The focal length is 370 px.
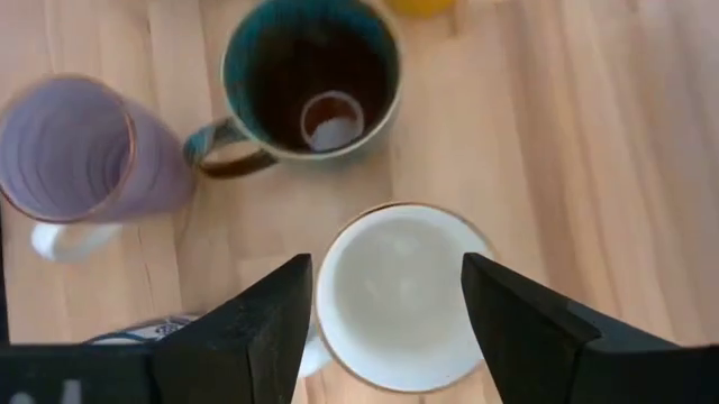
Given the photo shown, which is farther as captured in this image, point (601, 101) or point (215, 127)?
point (601, 101)

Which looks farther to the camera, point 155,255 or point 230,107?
point 155,255

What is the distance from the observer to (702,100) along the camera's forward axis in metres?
0.297

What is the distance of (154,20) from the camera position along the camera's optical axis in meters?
0.317

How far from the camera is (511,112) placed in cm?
30.2

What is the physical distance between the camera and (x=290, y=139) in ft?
0.891

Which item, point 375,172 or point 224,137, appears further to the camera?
point 375,172

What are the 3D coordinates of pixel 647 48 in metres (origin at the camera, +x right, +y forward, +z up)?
(0.244, 0.302, 0.130)

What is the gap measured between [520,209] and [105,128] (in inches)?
12.52

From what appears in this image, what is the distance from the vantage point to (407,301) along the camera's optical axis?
175mm

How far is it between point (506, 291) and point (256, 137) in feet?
0.490

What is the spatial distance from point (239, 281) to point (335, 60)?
18.7cm

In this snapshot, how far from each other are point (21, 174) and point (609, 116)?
1.380 feet

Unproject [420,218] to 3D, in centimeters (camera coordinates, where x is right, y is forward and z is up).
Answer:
(3.1, 17.7, -0.7)

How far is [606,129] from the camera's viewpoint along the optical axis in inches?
11.74

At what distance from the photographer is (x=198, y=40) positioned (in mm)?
314

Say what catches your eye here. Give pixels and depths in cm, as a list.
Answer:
- white mug [392, 294]: 17.5 cm
- dark mug [312, 91]: 28.3 cm
- lilac mug [78, 152]: 25.0 cm

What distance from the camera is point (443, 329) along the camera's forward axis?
17.4cm
